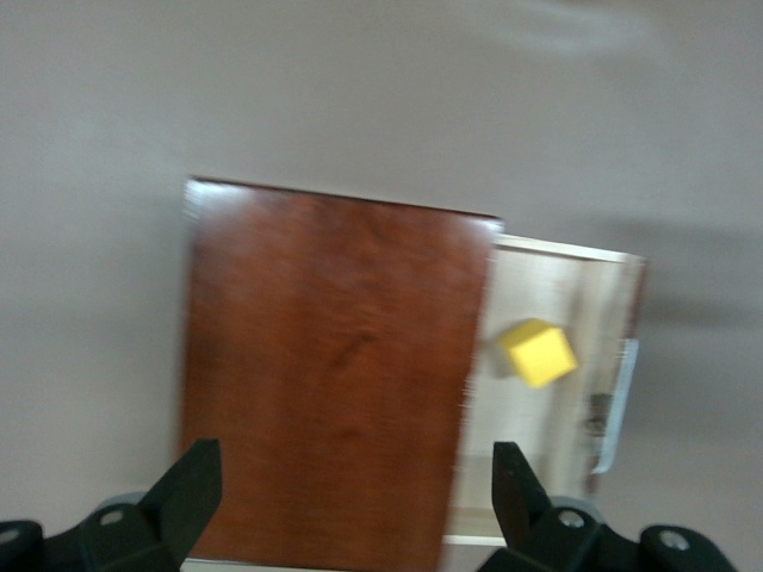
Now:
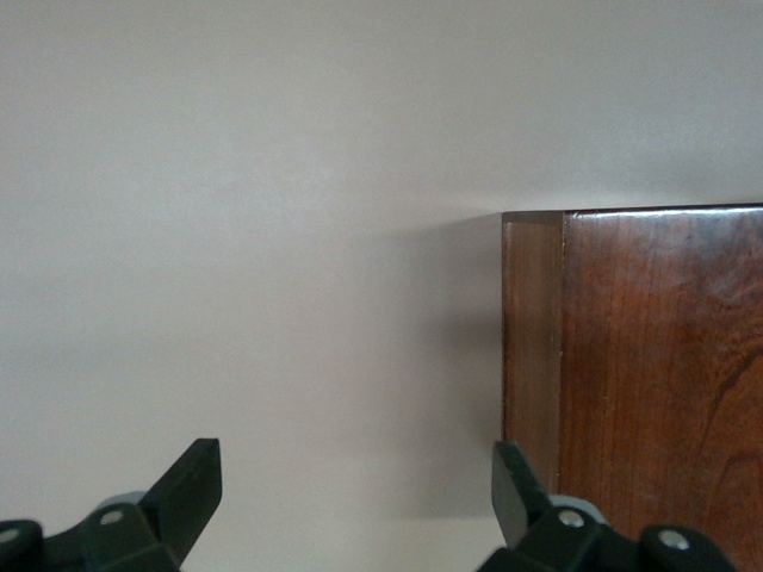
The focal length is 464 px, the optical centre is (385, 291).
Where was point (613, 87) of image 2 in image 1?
[363, 95]
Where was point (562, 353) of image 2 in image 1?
[184, 314]
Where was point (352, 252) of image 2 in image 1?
[99, 212]
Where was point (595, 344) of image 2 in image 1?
[215, 310]
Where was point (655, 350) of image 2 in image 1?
[271, 323]
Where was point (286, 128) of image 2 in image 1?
[40, 78]
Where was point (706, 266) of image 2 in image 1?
[321, 250]
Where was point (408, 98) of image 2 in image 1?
[167, 71]
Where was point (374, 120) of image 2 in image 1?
[132, 87]
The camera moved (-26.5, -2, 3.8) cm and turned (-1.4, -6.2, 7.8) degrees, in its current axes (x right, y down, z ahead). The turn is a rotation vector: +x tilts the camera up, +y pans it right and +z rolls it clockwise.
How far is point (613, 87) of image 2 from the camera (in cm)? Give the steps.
Same point in image 1: (363, 95)
Lens distortion: small
With the camera's turn undone = (363, 95) rotated by (1.4, 6.2, -7.8) degrees = (386, 83)
Parallax in x = 386 - 613 = -227 px
Pixels from centre = 386 - 385 = 1 px
Depth = (focal length * move right - pixels from centre * move ahead) / parallax = (464 * (-26.5) - 1 * 3.8) / (-227) = (-12296 - 3.8) / (-227) = -12299.8 / (-227) = 54.2 cm
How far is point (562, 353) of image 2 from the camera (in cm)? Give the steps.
Same point in image 1: (184, 314)
Lens distortion: small
With the camera's turn undone = (184, 314) rotated by (1.4, 6.2, -7.8) degrees = (245, 325)
Parallax in x = 245 - 562 = -317 px
Pixels from centre = 245 - 385 = -140 px
Depth = (focal length * move right - pixels from centre * move ahead) / parallax = (464 * (-26.5) - (-140) * 3.8) / (-317) = (-12296 - (-532)) / (-317) = -11764 / (-317) = 37.1 cm
